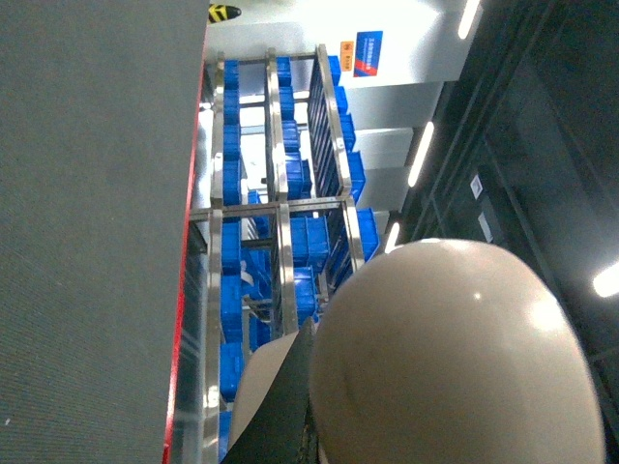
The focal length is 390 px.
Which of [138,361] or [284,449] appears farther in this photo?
[138,361]

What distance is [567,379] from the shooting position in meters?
0.069

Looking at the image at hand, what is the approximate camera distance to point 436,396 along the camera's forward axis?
6.9 cm

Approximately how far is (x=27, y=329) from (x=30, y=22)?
242 mm

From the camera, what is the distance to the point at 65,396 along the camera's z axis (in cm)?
32.0

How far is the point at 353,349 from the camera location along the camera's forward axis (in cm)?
7.9

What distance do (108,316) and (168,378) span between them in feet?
0.649

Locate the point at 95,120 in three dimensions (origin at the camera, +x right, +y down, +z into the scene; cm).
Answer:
(-23.4, -12.7, 40.3)

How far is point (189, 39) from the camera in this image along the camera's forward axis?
32.53 inches

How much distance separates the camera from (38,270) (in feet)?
0.972

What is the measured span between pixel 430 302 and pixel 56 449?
360 mm

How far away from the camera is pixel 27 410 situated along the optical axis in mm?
275

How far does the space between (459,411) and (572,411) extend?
20 mm

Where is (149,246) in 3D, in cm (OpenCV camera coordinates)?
(-23.3, 0.8, 53.2)

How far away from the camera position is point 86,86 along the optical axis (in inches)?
15.34

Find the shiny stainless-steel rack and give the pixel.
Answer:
(276,207)

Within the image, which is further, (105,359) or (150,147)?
(150,147)

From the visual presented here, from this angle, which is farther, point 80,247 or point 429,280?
point 80,247
